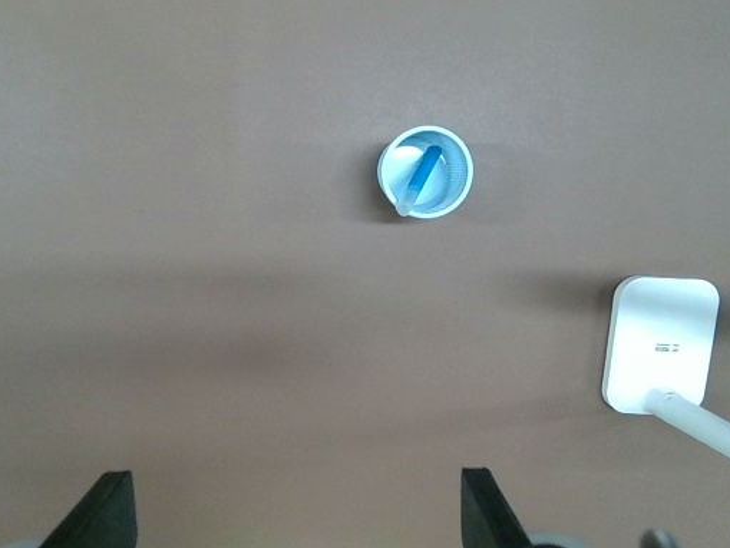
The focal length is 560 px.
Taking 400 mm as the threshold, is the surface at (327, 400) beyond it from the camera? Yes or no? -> Yes.
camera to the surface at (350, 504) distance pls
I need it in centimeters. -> 70.8 cm.
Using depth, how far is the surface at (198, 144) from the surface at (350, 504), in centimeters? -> 48.3 cm.
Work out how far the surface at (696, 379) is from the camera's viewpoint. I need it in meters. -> 0.687 m.
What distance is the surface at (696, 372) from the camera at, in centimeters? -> 68.6 cm.
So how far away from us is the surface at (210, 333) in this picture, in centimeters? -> 66.1 cm.
